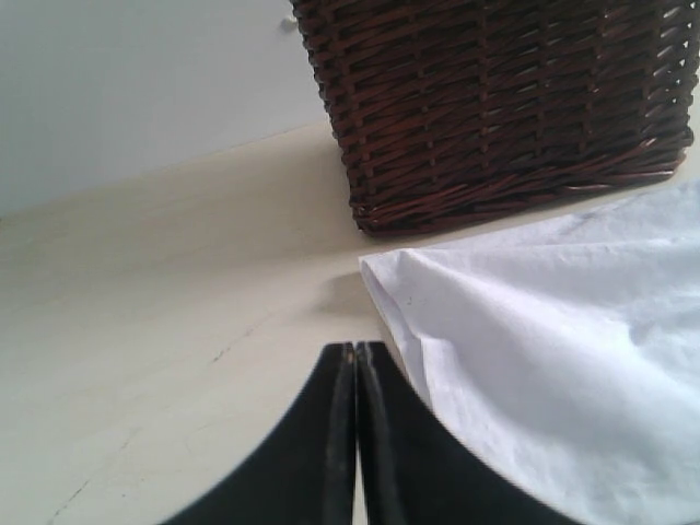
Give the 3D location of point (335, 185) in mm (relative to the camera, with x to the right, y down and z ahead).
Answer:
(-13, -54, 543)

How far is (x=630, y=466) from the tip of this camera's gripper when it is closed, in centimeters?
20.6

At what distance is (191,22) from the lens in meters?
0.581

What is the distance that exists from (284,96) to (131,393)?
1.331 ft

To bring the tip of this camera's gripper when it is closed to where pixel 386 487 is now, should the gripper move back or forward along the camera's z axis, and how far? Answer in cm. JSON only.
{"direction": "back", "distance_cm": 5.4}

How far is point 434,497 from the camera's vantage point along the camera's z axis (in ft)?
0.206

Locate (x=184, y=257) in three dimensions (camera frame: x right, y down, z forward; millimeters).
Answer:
(-148, 17, 487)

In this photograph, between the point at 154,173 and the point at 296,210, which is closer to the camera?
the point at 296,210

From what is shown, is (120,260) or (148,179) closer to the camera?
(120,260)

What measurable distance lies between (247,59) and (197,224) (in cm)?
21.2

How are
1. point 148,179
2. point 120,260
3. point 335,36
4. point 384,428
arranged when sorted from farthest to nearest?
point 148,179
point 120,260
point 335,36
point 384,428

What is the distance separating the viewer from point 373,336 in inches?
14.21

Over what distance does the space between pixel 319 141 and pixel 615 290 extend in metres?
0.386

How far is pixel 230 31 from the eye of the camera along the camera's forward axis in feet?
1.958

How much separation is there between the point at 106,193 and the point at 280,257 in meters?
0.292

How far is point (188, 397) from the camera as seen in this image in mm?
350

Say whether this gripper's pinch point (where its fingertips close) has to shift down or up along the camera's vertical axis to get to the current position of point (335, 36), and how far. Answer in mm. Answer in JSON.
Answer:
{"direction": "up", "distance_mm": 162}

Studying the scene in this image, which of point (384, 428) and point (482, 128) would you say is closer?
point (384, 428)

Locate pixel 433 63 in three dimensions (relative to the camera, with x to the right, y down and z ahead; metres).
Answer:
(0.057, -0.117, 0.362)

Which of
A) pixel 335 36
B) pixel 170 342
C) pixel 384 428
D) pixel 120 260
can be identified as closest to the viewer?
pixel 384 428

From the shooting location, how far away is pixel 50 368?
39.9 cm

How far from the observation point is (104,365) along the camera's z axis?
391 millimetres

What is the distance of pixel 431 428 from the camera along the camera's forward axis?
81 mm

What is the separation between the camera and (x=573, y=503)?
250 millimetres

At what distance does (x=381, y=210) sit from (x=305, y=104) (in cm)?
28.8

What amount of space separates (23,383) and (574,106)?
1.463 feet

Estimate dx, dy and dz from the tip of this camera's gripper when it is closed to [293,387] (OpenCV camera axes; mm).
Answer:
(-36, 62, 219)
